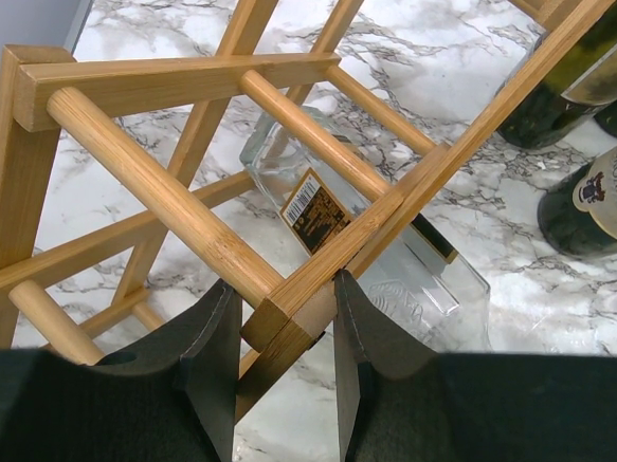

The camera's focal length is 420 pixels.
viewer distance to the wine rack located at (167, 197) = 12.7 centimetres
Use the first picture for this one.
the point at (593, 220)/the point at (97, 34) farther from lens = the point at (97, 34)
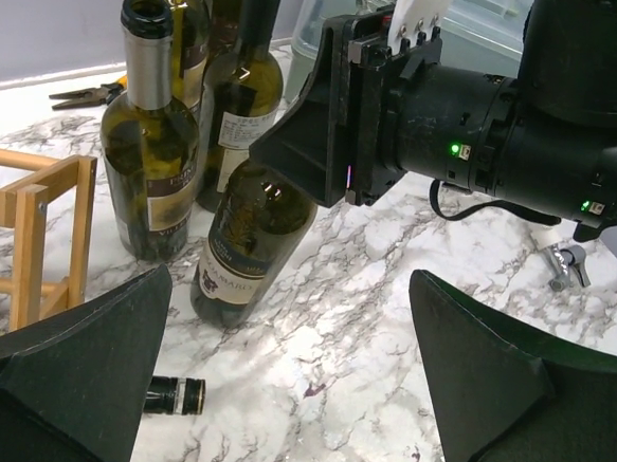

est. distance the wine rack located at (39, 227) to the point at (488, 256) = 57.2 centimetres
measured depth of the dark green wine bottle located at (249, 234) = 31.3 centimetres
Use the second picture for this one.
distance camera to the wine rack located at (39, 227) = 22.8 centimetres
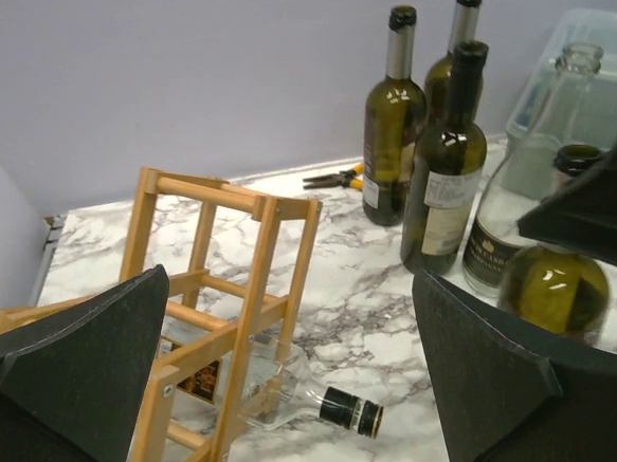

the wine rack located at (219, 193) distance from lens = 33.7 centimetres
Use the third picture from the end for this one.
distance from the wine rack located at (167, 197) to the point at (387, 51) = 35.1 centimetres
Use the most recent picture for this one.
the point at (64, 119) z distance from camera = 60.2 centimetres
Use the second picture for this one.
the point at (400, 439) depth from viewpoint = 45.4 centimetres
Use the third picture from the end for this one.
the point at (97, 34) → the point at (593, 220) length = 47.2 centimetres
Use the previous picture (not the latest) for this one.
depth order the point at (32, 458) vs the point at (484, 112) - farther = the point at (484, 112)
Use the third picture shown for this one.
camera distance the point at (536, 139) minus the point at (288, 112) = -27.6 centimetres
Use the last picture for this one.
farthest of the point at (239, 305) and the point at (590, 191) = the point at (239, 305)
